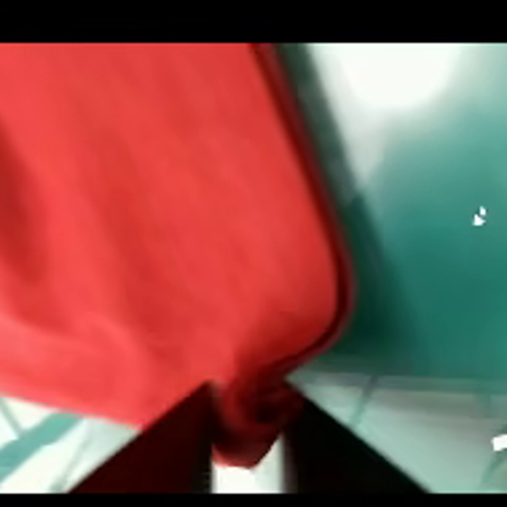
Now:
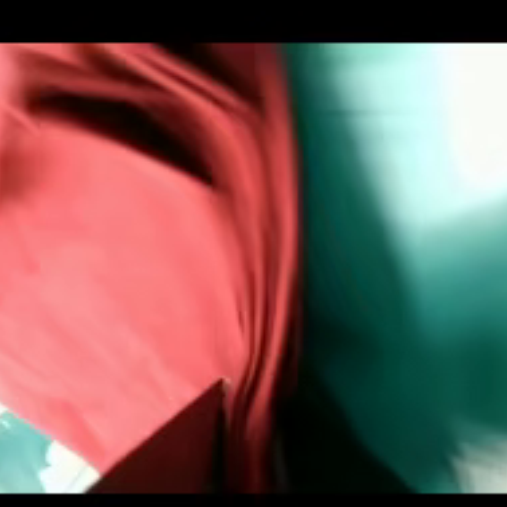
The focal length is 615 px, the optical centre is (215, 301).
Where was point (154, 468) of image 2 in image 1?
on the gripper
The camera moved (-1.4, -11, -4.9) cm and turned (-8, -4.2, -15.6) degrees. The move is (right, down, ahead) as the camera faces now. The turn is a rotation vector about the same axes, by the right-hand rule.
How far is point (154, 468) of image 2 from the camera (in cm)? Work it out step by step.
Match in image 1: it moves with the camera, so can't triangulate
Depth by eye ≈ 11.1 cm
